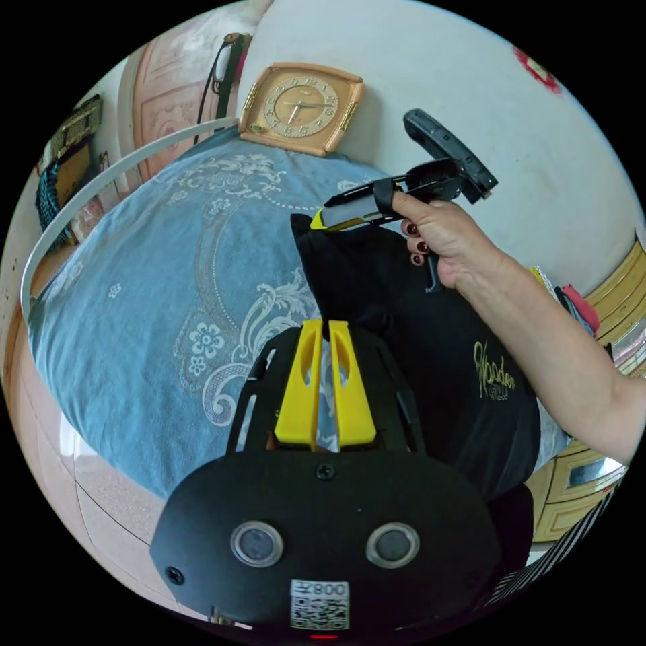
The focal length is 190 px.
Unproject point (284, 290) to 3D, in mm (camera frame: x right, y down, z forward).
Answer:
(-68, -63, 300)

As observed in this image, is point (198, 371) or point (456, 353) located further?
point (456, 353)

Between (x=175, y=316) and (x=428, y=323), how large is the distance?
17.31 inches

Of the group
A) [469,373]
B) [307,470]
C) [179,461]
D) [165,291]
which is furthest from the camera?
[469,373]

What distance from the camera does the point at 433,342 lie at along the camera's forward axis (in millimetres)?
330

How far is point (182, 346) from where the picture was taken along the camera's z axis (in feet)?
0.701

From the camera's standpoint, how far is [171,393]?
18.5 cm

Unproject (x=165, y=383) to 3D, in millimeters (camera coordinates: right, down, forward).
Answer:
(-208, 71, 187)

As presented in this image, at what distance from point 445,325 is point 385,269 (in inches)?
6.81

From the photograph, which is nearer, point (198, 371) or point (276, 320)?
point (198, 371)

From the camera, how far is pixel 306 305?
0.983ft

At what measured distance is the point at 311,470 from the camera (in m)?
0.047

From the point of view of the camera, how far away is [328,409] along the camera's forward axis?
0.237 metres

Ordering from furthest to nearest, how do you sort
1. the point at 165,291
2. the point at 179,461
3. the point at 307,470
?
the point at 165,291 → the point at 179,461 → the point at 307,470

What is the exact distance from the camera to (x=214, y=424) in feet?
0.624

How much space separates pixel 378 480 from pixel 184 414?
24.3cm

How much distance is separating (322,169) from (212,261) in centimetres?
56.4

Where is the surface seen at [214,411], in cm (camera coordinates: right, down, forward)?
(-13.7, 10.1, 19.7)

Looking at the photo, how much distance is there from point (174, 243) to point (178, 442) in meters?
0.340

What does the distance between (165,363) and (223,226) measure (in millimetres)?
286

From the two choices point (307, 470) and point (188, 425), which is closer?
point (307, 470)

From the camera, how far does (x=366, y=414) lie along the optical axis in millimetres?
70

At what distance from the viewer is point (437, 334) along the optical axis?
1.115 ft
